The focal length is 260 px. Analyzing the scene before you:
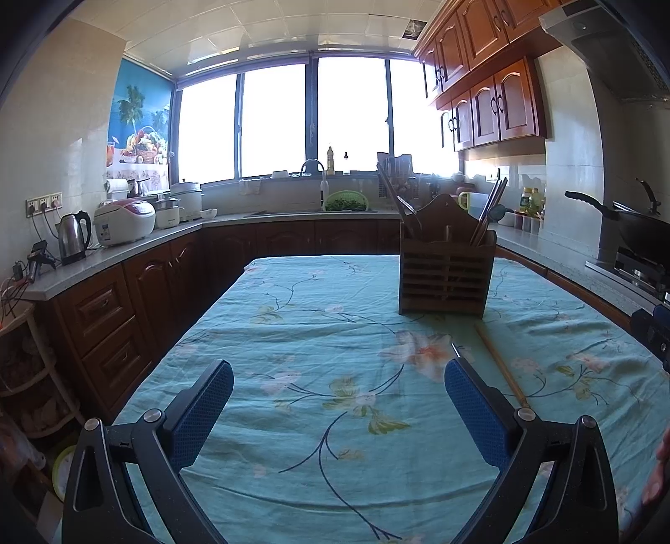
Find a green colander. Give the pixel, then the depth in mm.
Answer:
(346, 201), 1753 mm

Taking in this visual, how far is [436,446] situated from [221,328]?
1.073 ft

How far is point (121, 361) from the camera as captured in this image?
768 millimetres

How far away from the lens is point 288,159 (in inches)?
79.78

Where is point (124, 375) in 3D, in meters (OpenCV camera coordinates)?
(-0.879, 0.358, 0.768)

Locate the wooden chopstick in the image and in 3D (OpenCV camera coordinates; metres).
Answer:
[501,364], at (0.203, 0.094, 0.269)

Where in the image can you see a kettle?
[73,237]

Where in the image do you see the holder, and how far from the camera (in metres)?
(446, 270), 0.377 metres

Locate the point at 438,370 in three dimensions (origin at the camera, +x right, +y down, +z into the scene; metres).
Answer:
(0.118, 0.095, 0.278)

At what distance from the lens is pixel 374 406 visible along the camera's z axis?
234 mm

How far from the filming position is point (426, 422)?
0.210 meters

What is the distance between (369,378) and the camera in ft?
0.893

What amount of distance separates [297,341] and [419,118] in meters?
2.171

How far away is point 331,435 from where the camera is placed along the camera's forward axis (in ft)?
0.659

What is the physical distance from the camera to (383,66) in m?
1.618

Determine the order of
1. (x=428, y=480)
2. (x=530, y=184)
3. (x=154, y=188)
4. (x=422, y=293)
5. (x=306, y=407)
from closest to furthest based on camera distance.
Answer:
(x=428, y=480), (x=306, y=407), (x=422, y=293), (x=530, y=184), (x=154, y=188)

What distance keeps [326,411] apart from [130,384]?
1.071m

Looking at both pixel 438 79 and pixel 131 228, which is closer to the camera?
pixel 131 228

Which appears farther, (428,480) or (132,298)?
(132,298)

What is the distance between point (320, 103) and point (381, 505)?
7.886 ft

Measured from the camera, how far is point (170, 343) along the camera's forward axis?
113.4 cm
